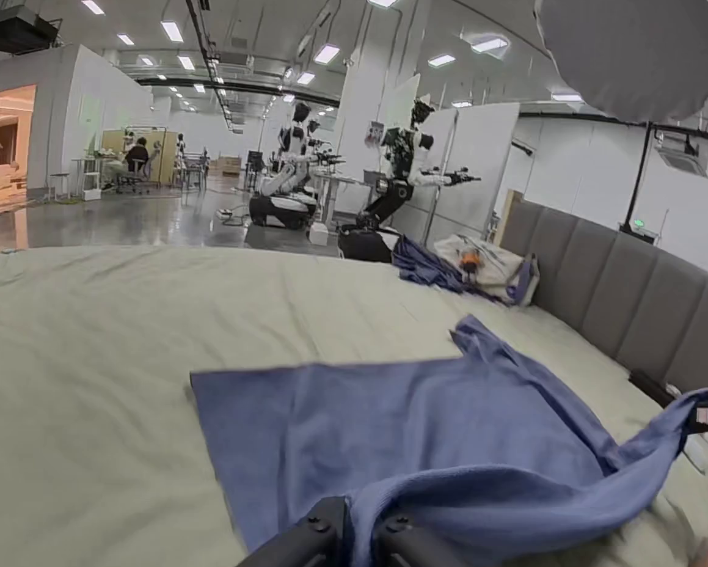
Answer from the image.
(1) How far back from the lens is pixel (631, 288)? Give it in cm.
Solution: 78.5
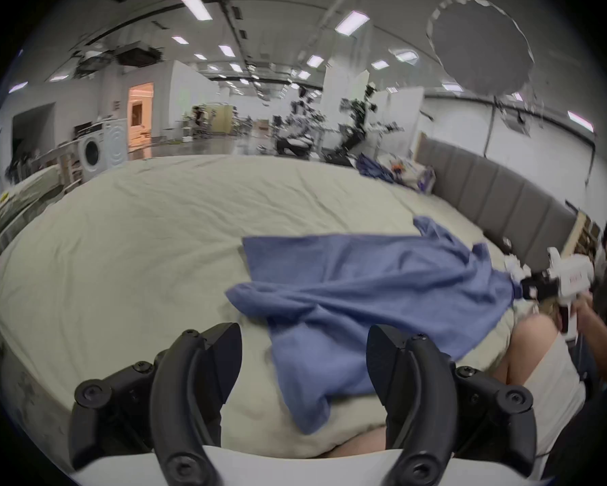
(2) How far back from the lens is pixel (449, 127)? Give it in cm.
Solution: 537.7
